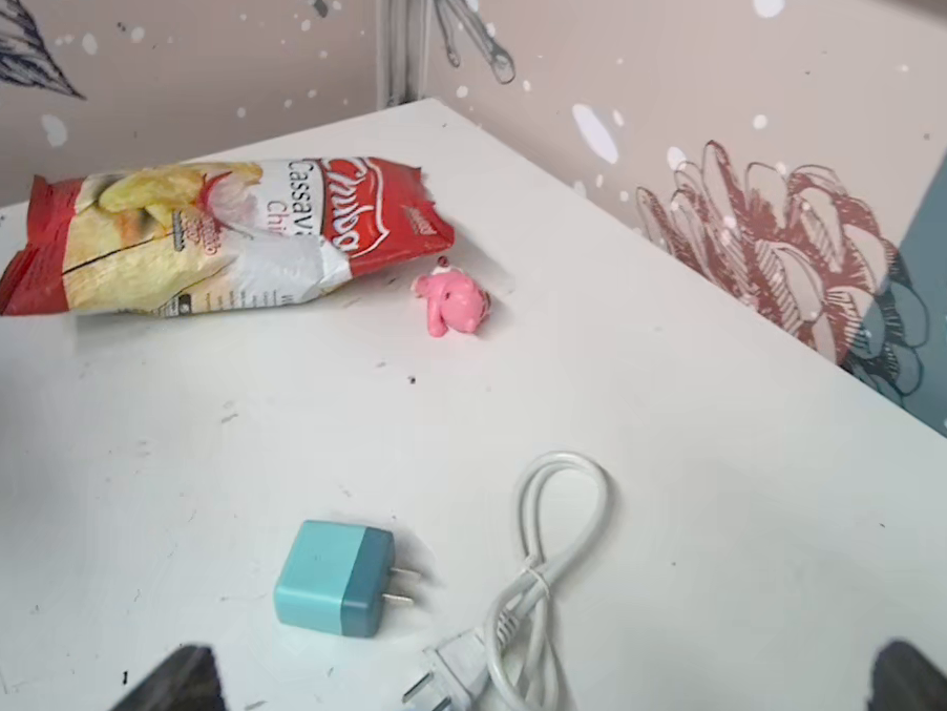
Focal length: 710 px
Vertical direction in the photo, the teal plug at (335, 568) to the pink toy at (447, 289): up.
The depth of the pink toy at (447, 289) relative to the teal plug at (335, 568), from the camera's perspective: farther.
